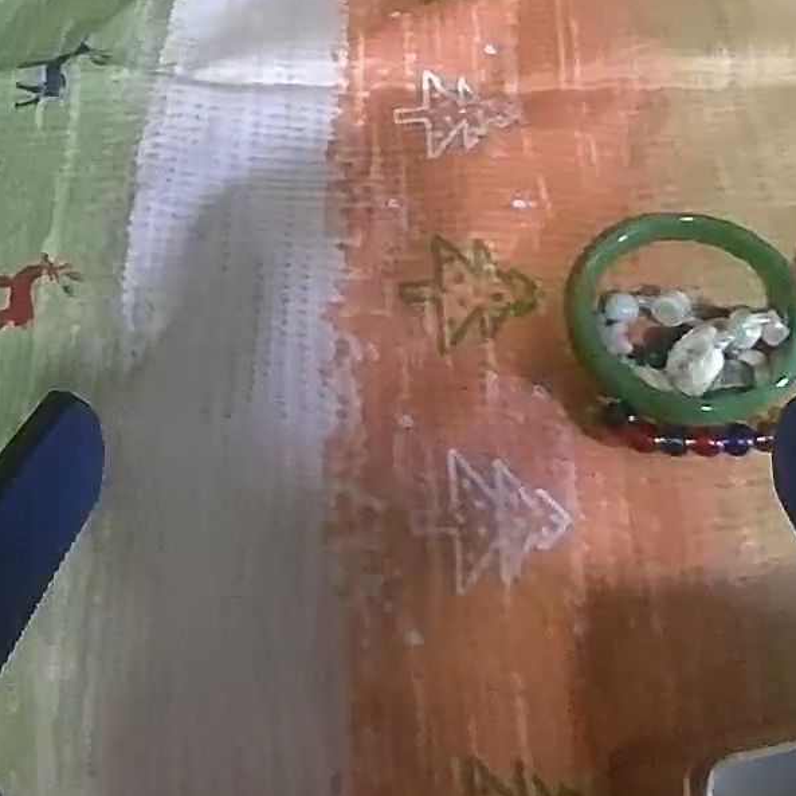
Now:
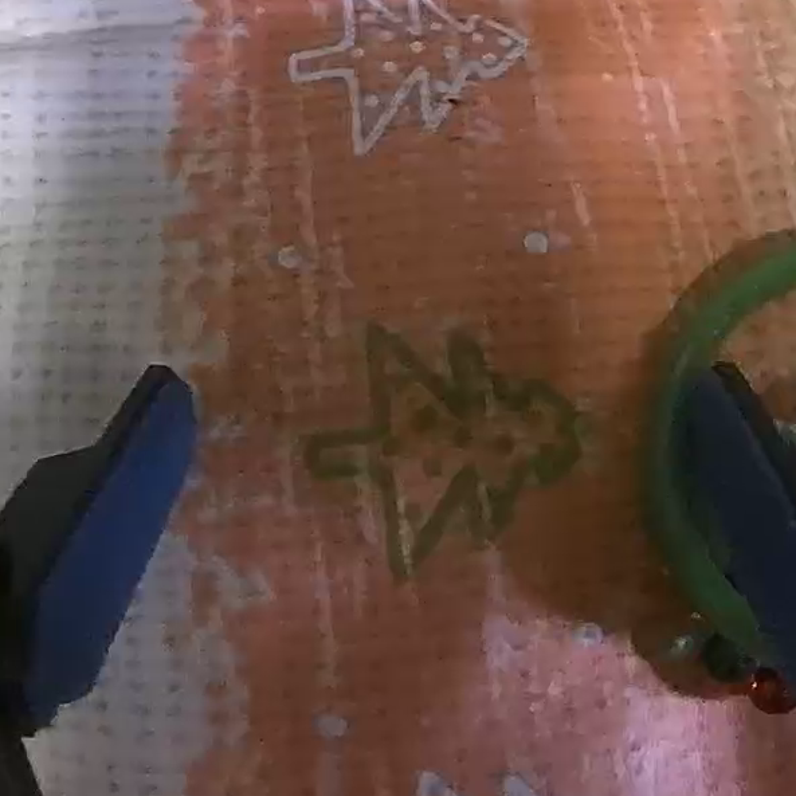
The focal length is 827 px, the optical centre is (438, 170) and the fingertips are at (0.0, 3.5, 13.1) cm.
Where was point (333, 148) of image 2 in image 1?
[417, 155]
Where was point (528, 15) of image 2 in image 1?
[520, 99]
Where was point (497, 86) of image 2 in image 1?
[503, 131]
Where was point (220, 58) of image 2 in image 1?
[356, 107]
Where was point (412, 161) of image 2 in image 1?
[458, 162]
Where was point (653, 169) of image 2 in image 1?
[582, 177]
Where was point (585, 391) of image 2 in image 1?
[540, 276]
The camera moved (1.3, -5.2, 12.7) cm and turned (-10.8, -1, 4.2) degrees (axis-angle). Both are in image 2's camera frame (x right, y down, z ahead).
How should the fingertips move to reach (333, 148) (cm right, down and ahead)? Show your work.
Match in image 1: (417, 155)
Lens distortion: small
With the camera's turn undone = (417, 155) rotated by (10.8, 1, -4.2) degrees = (424, -2)
Parallax in y = -2 − 148 = -150 px
Pixels from centre = -2 − 170 = -172 px
Depth = (focal length × move down − pixels from centre × move ahead) / parallax = (827 × (-5.2) − (-172) × 12.7) / (-150) = (-4300.4 − (-2184.4)) / (-150) = -2116 / (-150) = 14.1 cm
Right of the camera = (x − centre x) × depth / focal length = (333 − 438) × 14.1 / 827 = -1.8 cm
Down from the camera = (y − centre y) × depth / focal length = (148 − 170) × 14.1 / 827 = -0.4 cm
Offset = (right, down, depth) − fingertips = (-1.8, -0.4, 14.1) − (0.0, 3.5, 13.1) = (-1.8, -3.9, 1.0) cm
Would closing now pinch that exact spot? no
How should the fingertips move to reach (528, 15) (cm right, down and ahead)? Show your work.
Match in image 1: (520, 99)
Lens distortion: small
With the camera's turn undone = (520, 99) rotated by (10.8, 1, -4.2) degrees = (526, -69)
Parallax in y = -69 − 15 = -84 px
Pixels from centre = -69 − 170 = -239 px
Depth = (focal length × move down − pixels from centre × move ahead) / parallax = (827 × (-5.2) − (-239) × 12.7) / (-84) = (-4300.4 − (-3035.3)) / (-84) = -1265.1 / (-84) = 15.1 cm
Right of the camera = (x − centre x) × depth / focal length = (528 − 438) × 15.1 / 827 = 1.6 cm
Down from the camera = (y − centre y) × depth / focal length = (15 − 170) × 15.1 / 827 = -2.8 cm
Offset = (right, down, depth) − fingertips = (1.6, -2.8, 15.1) − (0.0, 3.5, 13.1) = (1.6, -6.3, 2.0) cm
Would closing now pinch that exact spot? no
